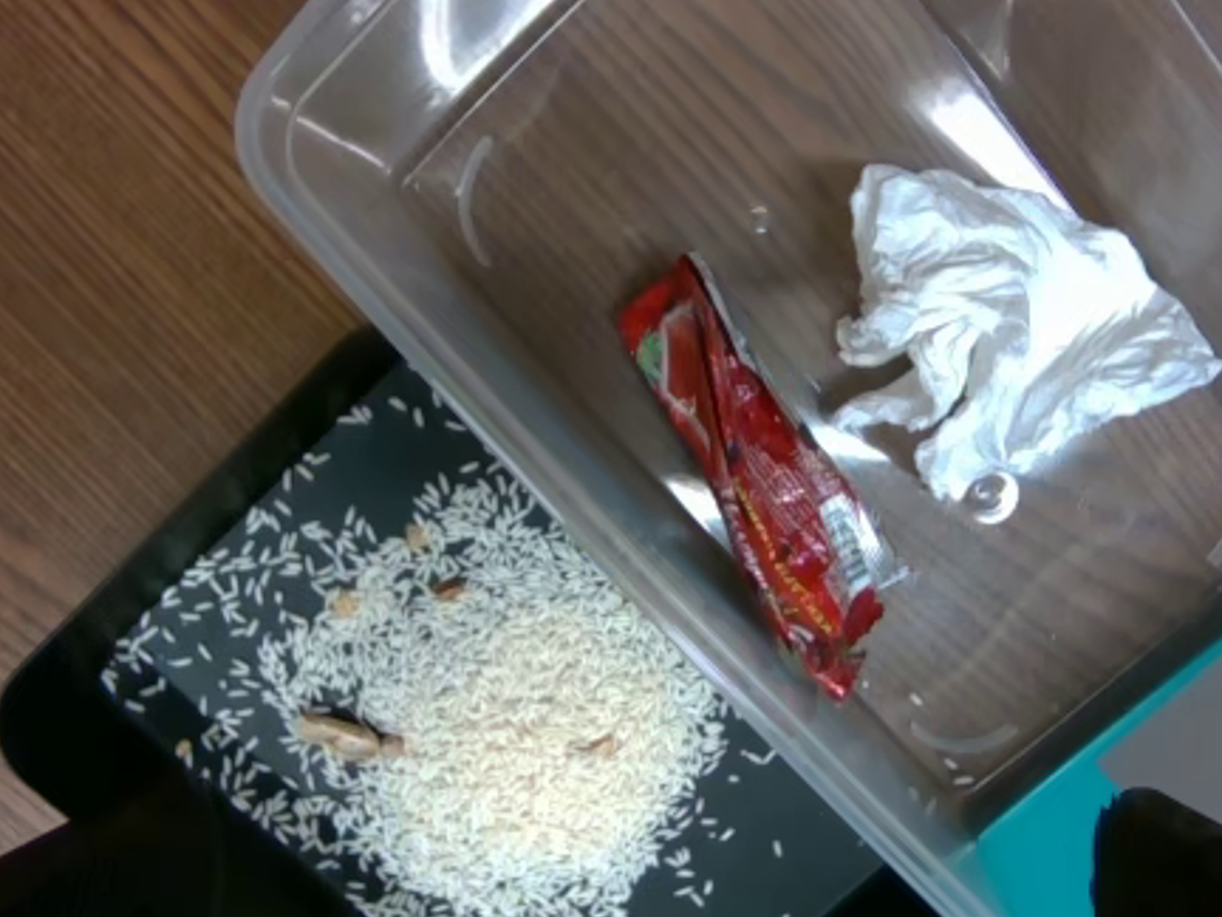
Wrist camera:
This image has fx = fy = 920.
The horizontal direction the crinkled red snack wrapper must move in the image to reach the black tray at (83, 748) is left.
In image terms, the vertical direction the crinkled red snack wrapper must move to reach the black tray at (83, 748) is down.
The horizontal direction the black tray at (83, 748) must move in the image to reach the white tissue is right.
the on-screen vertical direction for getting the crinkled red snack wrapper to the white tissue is up
